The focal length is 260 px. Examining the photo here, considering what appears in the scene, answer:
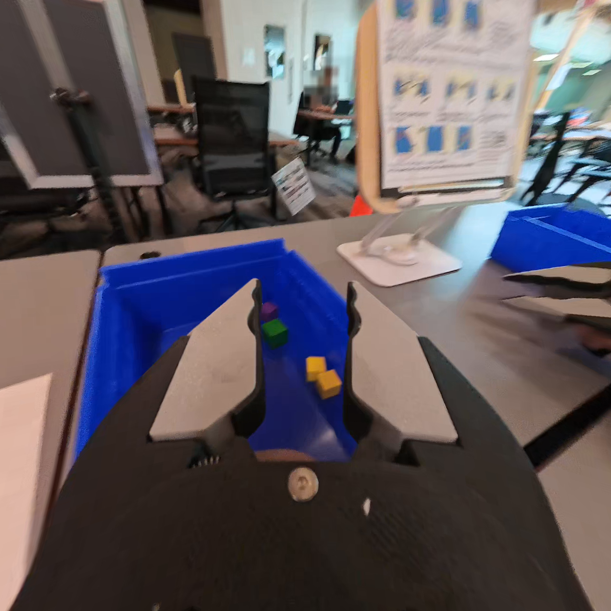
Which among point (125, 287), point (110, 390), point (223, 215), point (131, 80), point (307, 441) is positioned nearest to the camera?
point (110, 390)

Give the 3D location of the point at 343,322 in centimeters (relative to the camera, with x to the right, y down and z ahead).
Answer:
(3.8, 1.7, 25.9)

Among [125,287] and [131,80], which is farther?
[131,80]

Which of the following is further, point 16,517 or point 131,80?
point 131,80

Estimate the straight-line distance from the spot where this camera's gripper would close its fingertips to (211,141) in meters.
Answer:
1.82

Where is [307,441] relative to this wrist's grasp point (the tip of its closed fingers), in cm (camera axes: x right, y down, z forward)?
(0.2, 14.6, 9.4)

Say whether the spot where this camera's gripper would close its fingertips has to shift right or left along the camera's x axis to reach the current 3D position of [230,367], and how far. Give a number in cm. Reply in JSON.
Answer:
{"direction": "left", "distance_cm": 2.3}

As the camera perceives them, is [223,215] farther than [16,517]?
Yes

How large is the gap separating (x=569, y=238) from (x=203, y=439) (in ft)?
2.02

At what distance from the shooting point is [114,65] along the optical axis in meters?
0.46

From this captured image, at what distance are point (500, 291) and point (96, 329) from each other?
0.59 metres

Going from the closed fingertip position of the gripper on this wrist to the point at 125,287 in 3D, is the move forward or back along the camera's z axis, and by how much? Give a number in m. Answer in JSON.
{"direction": "forward", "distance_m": 0.136}

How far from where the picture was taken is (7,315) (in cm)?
34.3

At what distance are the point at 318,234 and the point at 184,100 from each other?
8.029 ft

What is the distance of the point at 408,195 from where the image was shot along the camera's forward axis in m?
0.37

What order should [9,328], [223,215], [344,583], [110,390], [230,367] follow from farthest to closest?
[223,215] → [9,328] → [110,390] → [230,367] → [344,583]

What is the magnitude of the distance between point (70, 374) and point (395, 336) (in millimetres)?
357

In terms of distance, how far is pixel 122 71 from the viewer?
0.47 meters

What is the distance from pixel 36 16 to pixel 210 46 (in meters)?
2.37

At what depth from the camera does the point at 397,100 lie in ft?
1.08

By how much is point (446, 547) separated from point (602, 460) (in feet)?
1.18

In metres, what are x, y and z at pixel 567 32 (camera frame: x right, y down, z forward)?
(4.892, -5.100, 4.786)

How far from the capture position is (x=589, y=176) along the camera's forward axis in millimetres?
1654

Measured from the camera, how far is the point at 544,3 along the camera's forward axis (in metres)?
4.80

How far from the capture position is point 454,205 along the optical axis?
1.330 feet

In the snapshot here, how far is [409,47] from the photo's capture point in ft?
1.04

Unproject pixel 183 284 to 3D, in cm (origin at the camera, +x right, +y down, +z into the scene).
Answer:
(-15.2, -2.6, 32.0)
